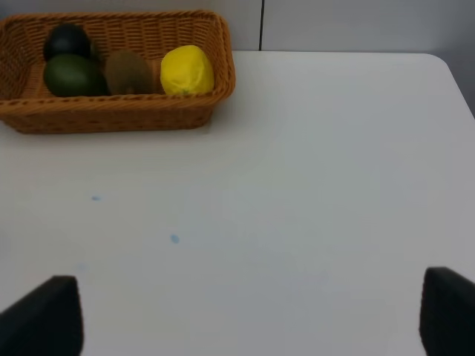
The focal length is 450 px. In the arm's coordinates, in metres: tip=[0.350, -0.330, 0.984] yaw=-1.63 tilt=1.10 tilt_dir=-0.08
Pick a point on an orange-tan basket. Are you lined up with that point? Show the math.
Orange-tan basket: pixel (30, 109)
Where the gripper would land if it went straight down: below the picture
Offset right in the picture ≈ -0.186 m
Offset up in the picture ≈ 0.269 m
Picture right, in the arm's axes = (cos(yaw), sin(yaw)) = (cos(-1.63), sin(-1.63)) = (-0.059, -0.998)
Picture up, in the arm's axes = (-sin(yaw), cos(yaw)) = (0.998, -0.059)
Move = offset right · picture right + offset up · picture up = -0.186 · (-0.059, -0.998) + 0.269 · (0.998, -0.059) = (0.279, 0.170) m
New position = tip + move = (0.350, -0.330) + (0.279, 0.170) = (0.629, -0.160) m
Length of the move = √(0.279² + 0.170²) = 0.327 m
Lined up (within 0.02 m)? 0.327 ≥ 0.02, so no
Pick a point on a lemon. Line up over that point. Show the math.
Lemon: pixel (187, 68)
Where the gripper would land if it went straight down: below the picture
Offset right in the picture ≈ -0.046 m
Offset up in the picture ≈ 0.336 m
Picture right, in the arm's axes = (cos(yaw), sin(yaw)) = (cos(-1.63), sin(-1.63)) = (-0.059, -0.998)
Picture up, in the arm's axes = (-sin(yaw), cos(yaw)) = (0.998, -0.059)
Move = offset right · picture right + offset up · picture up = -0.046 · (-0.059, -0.998) + 0.336 · (0.998, -0.059) = (0.338, 0.026) m
New position = tip + move = (0.350, -0.330) + (0.338, 0.026) = (0.688, -0.304) m
Length of the move = √(0.338² + 0.026²) = 0.339 m
Lined up before the move (within 0.02 m)? 0.339 ≥ 0.02, so no
